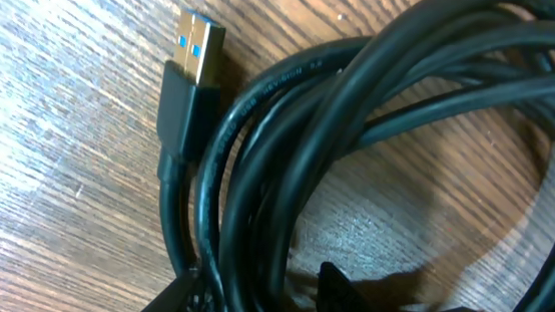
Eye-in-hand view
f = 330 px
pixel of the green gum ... no green gum in this image
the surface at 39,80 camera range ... 7.6 cm
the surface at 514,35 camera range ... 6.6 cm
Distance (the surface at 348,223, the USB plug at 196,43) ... 7.2 cm
